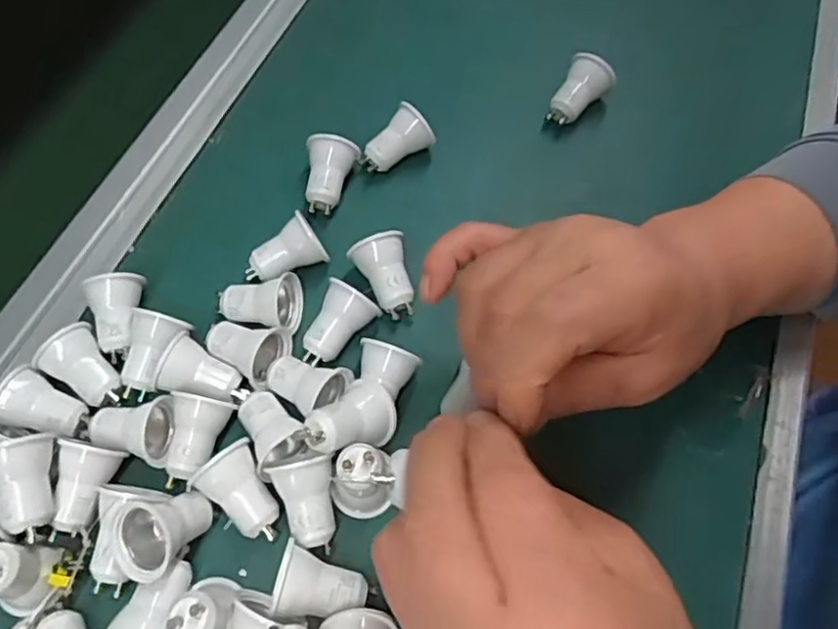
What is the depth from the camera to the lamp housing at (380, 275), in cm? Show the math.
Opposite edges: (378, 233), (396, 321)
Actual span parallel to the image plane ≈ 5.0 cm
Span in the image = sqrt((396 - 378)^2 + (321 - 233)^2) = 90 px
Focal length ≈ 640 px
Depth = focal length * actual span / span in the image = 640 * 5.0 / 90 = 35.6 cm
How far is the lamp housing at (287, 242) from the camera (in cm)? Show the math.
Opposite edges: (246, 277), (327, 252)
Actual span parallel to the image plane ≈ 4.9 cm
Span in the image = sqrt((327 - 246)^2 + (277 - 252)^2) = 85 px
Depth = focal length * actual span / span in the image = 640 * 4.9 / 85 = 36.9 cm
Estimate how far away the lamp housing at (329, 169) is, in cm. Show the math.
Opposite edges: (328, 133), (328, 215)
Actual span parallel to the image plane ≈ 5.1 cm
Span in the image = 215 - 133 = 82 px
Depth = focal length * actual span / span in the image = 640 * 5.1 / 82 = 39.8 cm
